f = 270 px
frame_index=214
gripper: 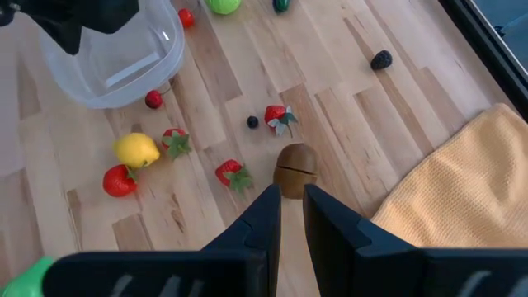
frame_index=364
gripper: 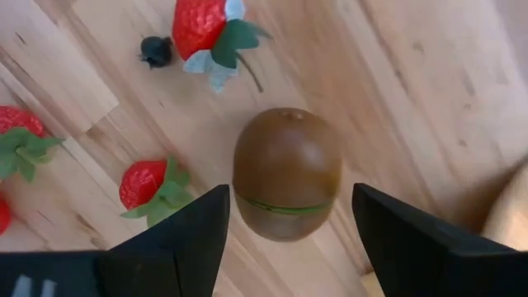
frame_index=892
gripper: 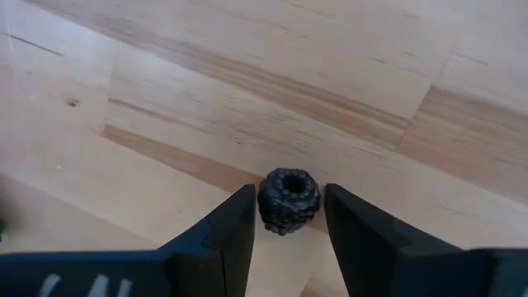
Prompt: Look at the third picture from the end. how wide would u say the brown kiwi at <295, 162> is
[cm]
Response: About 4.9 cm.

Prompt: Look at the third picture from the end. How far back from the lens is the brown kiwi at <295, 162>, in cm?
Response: 29.9 cm from the camera.

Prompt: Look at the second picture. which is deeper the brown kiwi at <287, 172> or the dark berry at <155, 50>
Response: The dark berry, it's more distant.

